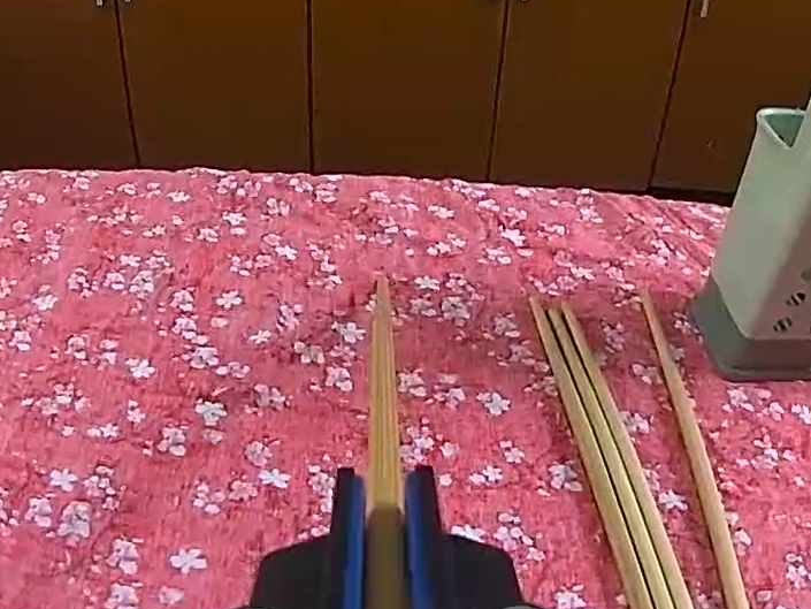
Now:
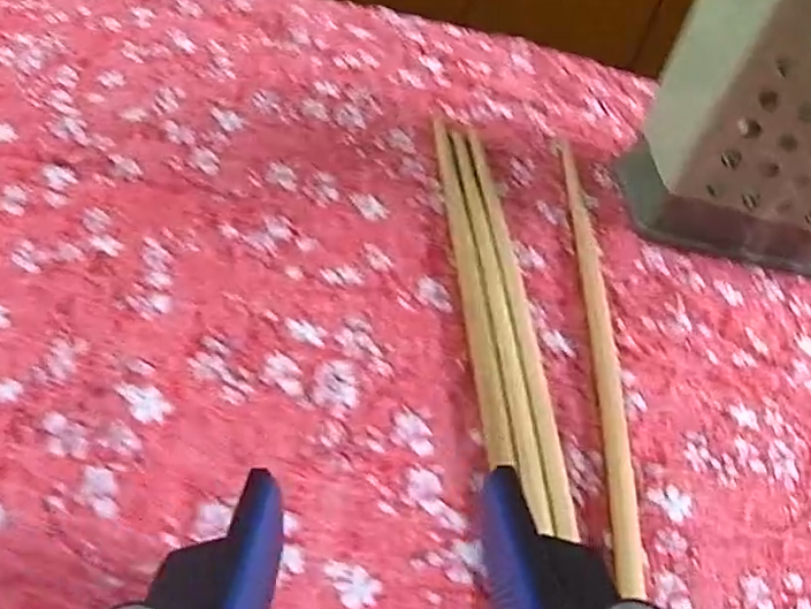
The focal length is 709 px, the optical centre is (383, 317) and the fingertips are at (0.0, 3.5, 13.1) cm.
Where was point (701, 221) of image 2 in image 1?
[775, 355]
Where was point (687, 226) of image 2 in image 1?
[764, 361]
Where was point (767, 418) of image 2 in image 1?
out of view
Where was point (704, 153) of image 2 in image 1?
[773, 302]
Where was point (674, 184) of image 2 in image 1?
[749, 330]
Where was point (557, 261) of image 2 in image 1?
[659, 422]
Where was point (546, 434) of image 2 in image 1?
[676, 586]
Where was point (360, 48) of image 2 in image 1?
[446, 230]
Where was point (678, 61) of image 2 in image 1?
[739, 216]
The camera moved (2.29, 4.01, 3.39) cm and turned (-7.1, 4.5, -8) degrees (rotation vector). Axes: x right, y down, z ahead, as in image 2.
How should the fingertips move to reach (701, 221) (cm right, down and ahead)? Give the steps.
Same point in image 1: (775, 355)
Lens distortion: too large to triangulate
Depth ≈ 25.0 cm
Right of the camera ≈ 12.1 cm
Down from the camera ≈ -3.7 cm
From the fingertips = (right, down, depth) - fingertips = (12.1, -3.7, 25.0) - (0.0, 3.5, 13.1) = (12.1, -7.2, 11.9) cm
Would closing now pinch that exact spot? no
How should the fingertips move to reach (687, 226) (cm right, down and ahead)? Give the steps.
Same point in image 1: (764, 361)
Lens distortion: too large to triangulate
Depth ≈ 25.2 cm
Right of the camera ≈ 11.6 cm
Down from the camera ≈ -3.5 cm
From the fingertips = (right, down, depth) - fingertips = (11.6, -3.5, 25.2) - (0.0, 3.5, 13.1) = (11.6, -7.0, 12.1) cm
Would closing now pinch that exact spot? no
